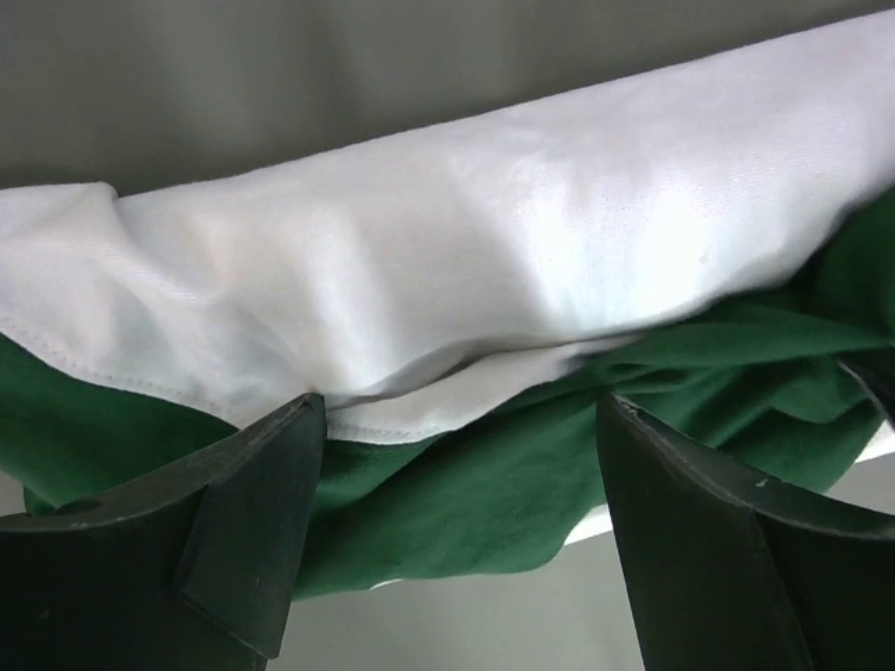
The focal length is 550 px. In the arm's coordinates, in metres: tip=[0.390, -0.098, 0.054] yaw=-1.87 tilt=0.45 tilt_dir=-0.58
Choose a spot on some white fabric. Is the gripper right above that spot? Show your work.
White fabric: at (417, 276)
Spot straight below the gripper: (458, 406)
Gap right in the image ≈ -0.009 m
Gap up in the image ≈ 0.040 m
Image right, in the arm's axes = (cos(yaw), sin(yaw)) = (cos(-1.87), sin(-1.87)) = (-0.295, -0.956)
Image up, in the arm's axes = (-sin(yaw), cos(yaw)) = (0.956, -0.295)
Move = gap right × image right + gap up × image up = -0.009 × (-0.295, -0.956) + 0.040 × (0.956, -0.295) = (0.041, -0.003) m
New position = tip + move = (0.390, -0.098) + (0.041, -0.003) = (0.431, -0.101) m
Length of the move = √(0.041² + (-0.003)²) = 0.041 m
Lined up (within 0.02 m)? 0.041 ≥ 0.02, so no
